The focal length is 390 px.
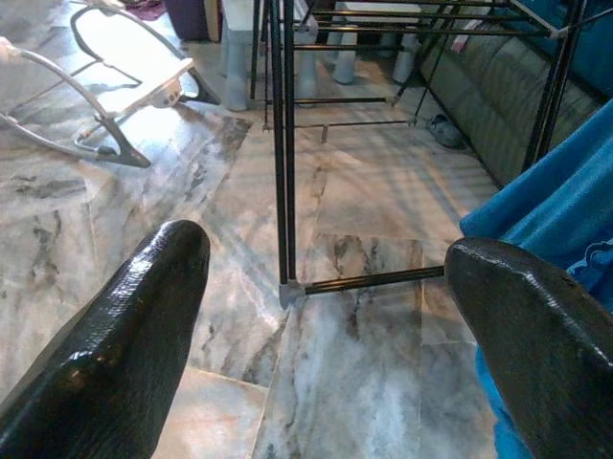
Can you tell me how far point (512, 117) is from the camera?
1.032m

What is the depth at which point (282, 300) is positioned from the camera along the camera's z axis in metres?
0.847

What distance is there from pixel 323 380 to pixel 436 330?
0.288m

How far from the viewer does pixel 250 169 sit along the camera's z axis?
1157 millimetres

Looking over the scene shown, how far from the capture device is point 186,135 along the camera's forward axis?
1227 mm

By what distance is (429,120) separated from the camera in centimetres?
140.0

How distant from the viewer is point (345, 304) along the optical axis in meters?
0.899

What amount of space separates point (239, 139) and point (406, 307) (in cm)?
73.3

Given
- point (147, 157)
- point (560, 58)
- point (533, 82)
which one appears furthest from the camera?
point (147, 157)

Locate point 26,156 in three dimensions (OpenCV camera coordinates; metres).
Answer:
(-0.808, -0.207, 1.102)

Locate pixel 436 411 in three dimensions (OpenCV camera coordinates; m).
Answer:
(0.251, 0.363, 0.764)

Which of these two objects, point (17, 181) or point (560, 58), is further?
point (17, 181)

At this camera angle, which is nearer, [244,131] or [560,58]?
[560,58]

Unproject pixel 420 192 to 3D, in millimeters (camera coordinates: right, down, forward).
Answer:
(335, -108, 1164)

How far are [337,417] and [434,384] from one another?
21.6 cm

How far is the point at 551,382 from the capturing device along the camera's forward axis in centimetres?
6.5

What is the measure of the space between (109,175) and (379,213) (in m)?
0.767

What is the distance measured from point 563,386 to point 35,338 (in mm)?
956

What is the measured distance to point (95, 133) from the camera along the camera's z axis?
1.173 metres

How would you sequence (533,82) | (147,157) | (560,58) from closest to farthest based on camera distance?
(560,58) → (533,82) → (147,157)

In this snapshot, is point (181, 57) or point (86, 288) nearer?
point (86, 288)

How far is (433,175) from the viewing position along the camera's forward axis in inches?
48.07

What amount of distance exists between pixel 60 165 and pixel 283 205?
29.54 inches
